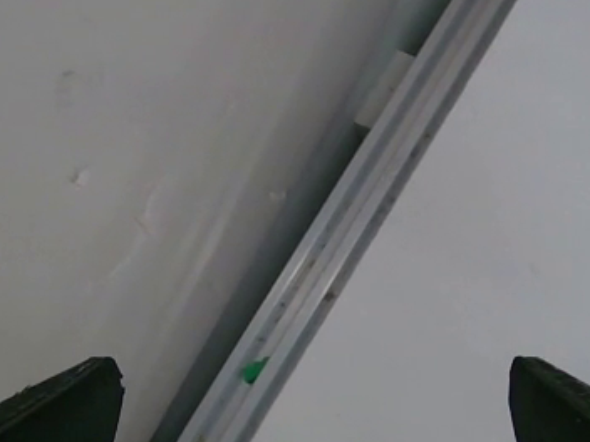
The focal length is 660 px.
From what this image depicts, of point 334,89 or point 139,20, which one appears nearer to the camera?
point 139,20

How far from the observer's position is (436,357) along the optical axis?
402 mm

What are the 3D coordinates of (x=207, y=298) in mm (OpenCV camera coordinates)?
(-64, 58, 483)

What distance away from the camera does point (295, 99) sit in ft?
1.577

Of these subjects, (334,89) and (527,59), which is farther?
(334,89)

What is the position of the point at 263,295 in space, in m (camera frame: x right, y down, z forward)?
(-0.024, 0.060, 0.524)

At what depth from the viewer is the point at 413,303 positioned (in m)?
0.420

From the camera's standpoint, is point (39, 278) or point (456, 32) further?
point (456, 32)

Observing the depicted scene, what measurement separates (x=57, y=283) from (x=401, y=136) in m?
0.272

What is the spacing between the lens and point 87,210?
0.340 meters

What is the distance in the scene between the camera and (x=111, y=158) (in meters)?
0.341

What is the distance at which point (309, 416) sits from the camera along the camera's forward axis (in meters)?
0.410

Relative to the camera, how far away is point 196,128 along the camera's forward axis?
0.393 meters

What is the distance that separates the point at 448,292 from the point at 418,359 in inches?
1.89

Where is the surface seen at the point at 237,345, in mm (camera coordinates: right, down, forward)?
(-45, 98, 511)

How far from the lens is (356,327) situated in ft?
1.393

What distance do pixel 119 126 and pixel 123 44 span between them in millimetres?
40

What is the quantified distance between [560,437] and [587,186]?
0.345m

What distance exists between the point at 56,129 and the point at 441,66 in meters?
0.310

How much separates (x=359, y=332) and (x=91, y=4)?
9.60 inches

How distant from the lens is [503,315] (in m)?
0.401

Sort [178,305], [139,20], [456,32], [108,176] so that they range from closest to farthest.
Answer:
[139,20] → [108,176] → [178,305] → [456,32]

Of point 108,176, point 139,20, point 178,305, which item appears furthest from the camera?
point 178,305
